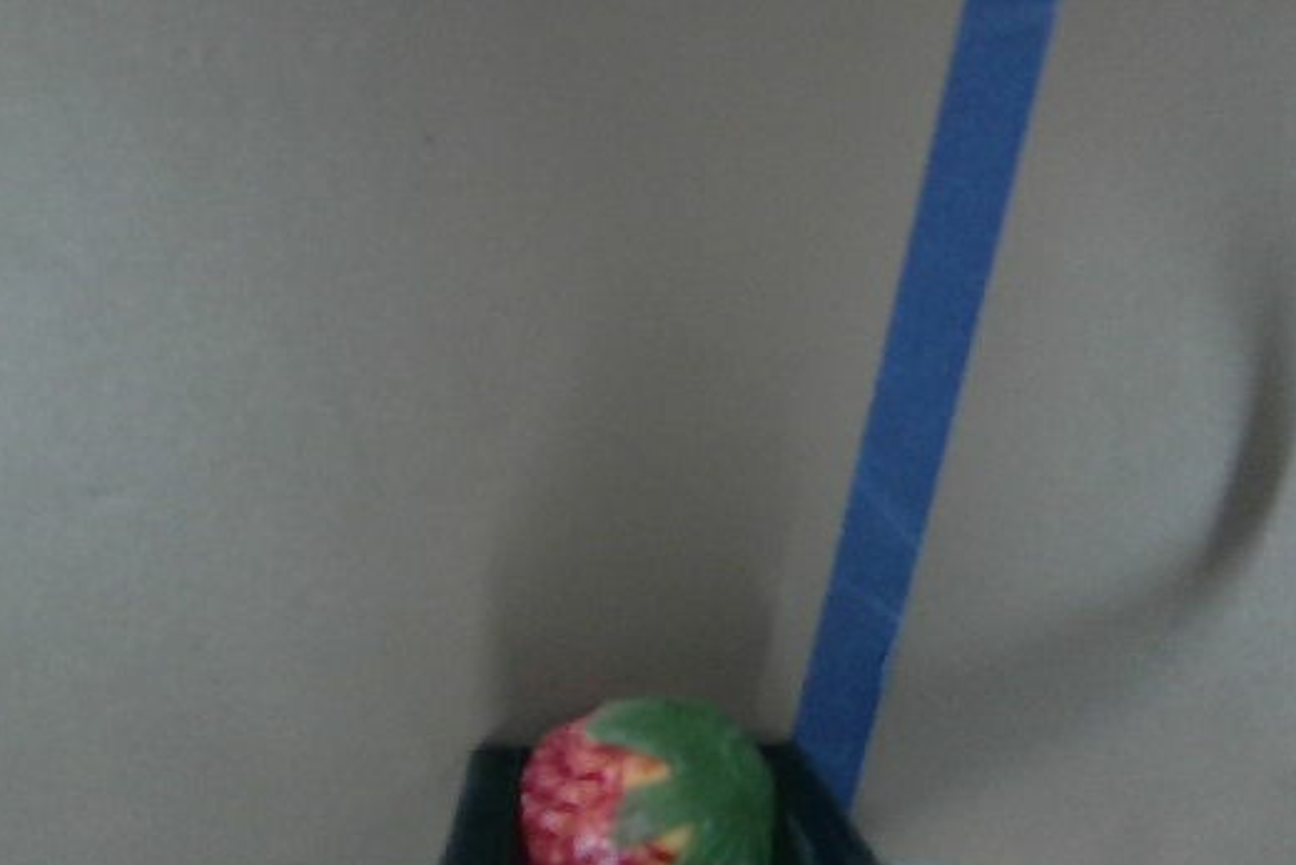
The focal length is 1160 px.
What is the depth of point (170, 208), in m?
0.131
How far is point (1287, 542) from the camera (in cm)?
14.3
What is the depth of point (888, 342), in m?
0.136
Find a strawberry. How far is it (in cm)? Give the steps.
Pixel: (649, 796)
Edges: (524, 846), (771, 846)
Size in pixels = 771 - 524 = 247 px
Real size ≈ 2.8 cm
Distance = focal length * real size / size in pixels = 1160 * 2.8 / 247 = 13.1 cm
